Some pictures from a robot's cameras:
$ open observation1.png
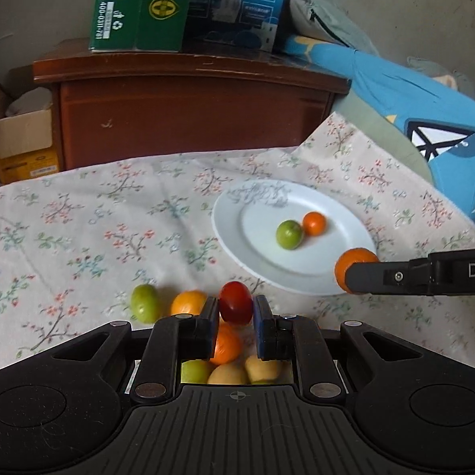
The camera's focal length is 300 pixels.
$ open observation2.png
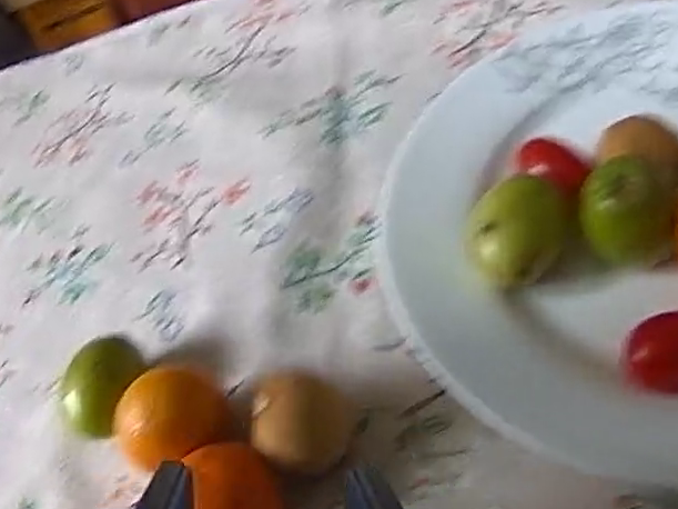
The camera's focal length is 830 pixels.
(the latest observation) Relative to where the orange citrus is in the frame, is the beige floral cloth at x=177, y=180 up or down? up
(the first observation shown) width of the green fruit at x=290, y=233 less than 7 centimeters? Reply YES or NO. YES
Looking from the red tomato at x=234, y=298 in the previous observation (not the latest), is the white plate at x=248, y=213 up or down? up
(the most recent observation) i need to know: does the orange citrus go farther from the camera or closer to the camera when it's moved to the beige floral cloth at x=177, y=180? farther
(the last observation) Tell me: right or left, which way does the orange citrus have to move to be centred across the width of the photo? right
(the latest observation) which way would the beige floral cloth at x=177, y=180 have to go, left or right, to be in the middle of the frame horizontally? right
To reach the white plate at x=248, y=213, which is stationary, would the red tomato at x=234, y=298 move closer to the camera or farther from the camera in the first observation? farther
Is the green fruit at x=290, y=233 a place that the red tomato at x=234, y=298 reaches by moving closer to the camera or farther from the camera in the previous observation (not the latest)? farther
